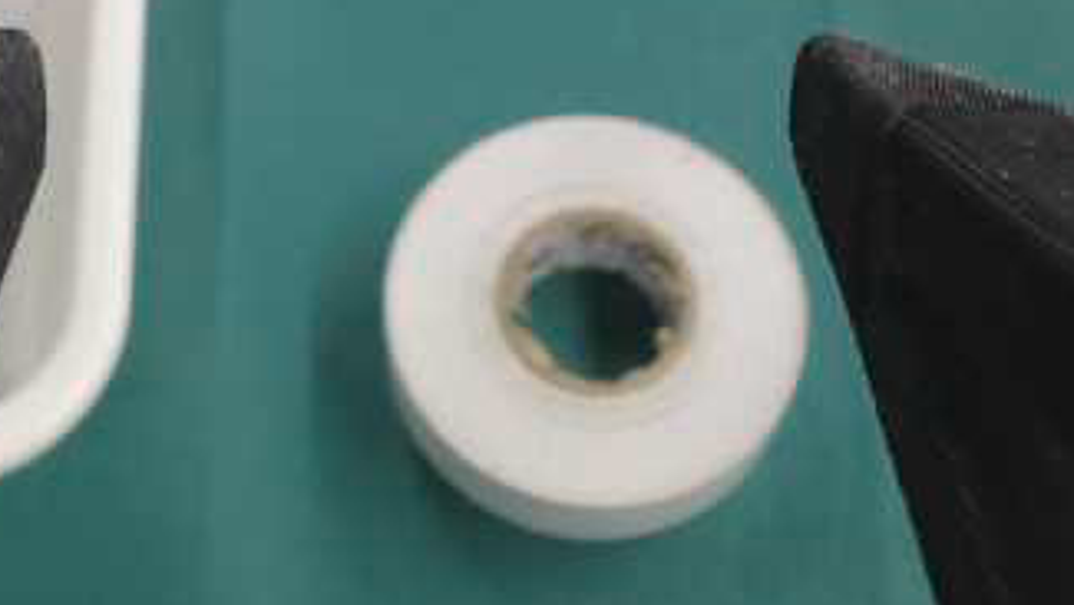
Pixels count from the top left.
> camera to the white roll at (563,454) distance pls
0.375 meters
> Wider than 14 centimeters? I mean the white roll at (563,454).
No
